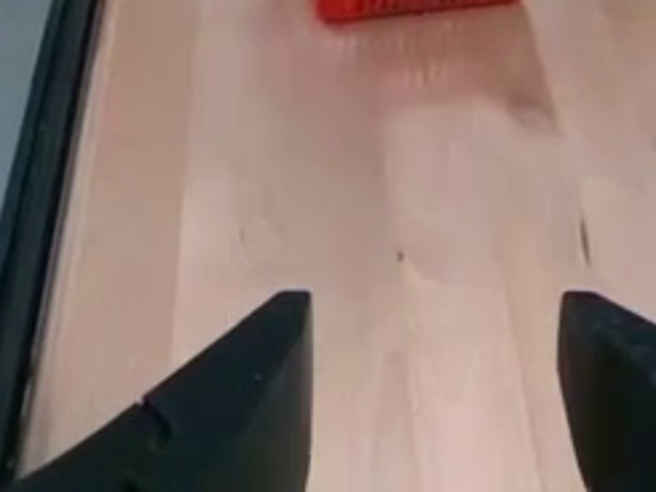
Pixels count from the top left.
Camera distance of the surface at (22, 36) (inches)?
Depth: 63.3 in.
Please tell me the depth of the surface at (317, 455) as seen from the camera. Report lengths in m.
Estimated at 0.334 m.
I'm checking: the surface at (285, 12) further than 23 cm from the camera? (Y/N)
Y.
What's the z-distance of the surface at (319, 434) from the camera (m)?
The depth is 0.339 m.
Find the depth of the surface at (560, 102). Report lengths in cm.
Depth: 45.2 cm.
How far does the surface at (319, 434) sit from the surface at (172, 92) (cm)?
Estimated: 19.3 cm.
